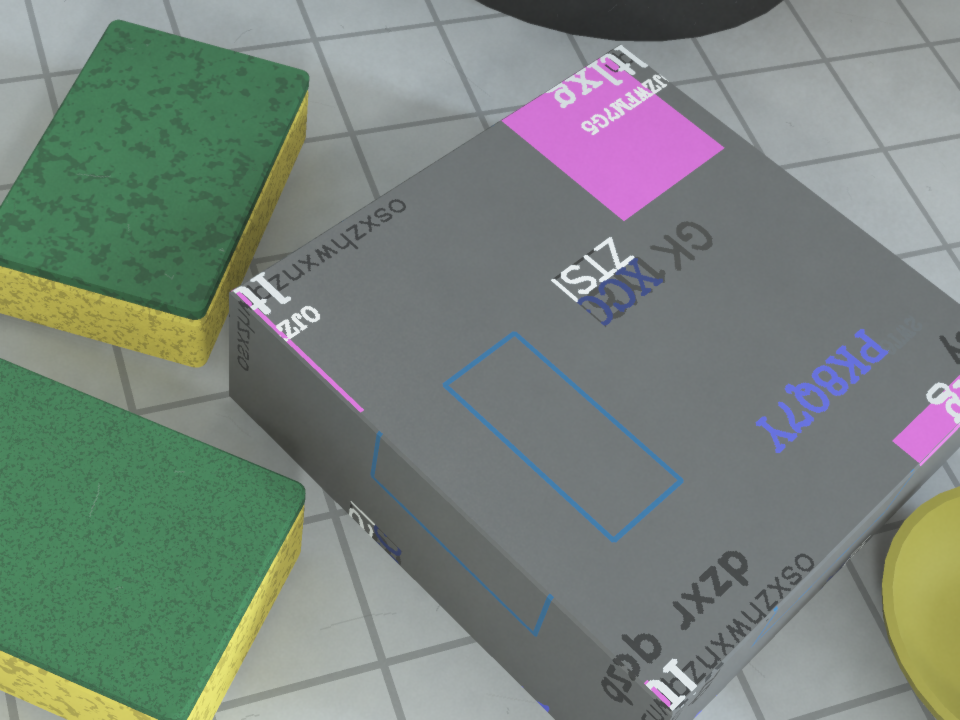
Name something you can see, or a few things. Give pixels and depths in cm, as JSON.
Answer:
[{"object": "box", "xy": [606, 389], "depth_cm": 39.1}]

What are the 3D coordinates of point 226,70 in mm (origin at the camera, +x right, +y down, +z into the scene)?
(-81, -93, 469)

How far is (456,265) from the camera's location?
16.09 inches

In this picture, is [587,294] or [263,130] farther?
[263,130]

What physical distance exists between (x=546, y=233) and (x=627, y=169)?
0.125 ft

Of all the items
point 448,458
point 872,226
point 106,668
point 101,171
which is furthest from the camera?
point 872,226

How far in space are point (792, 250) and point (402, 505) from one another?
0.14 metres

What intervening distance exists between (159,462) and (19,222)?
94mm

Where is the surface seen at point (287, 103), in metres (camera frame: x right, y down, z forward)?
(-0.061, -0.082, 0.464)

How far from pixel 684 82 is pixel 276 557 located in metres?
0.26

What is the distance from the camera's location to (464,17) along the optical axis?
54.5cm

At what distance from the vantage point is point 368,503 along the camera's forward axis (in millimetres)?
402

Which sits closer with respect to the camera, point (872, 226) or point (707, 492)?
point (707, 492)

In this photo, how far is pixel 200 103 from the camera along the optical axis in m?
0.46

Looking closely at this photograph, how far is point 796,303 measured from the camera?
0.42 m

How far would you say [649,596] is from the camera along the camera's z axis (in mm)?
357

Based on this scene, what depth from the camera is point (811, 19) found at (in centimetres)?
57.3

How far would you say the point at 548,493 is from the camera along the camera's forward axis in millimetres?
370
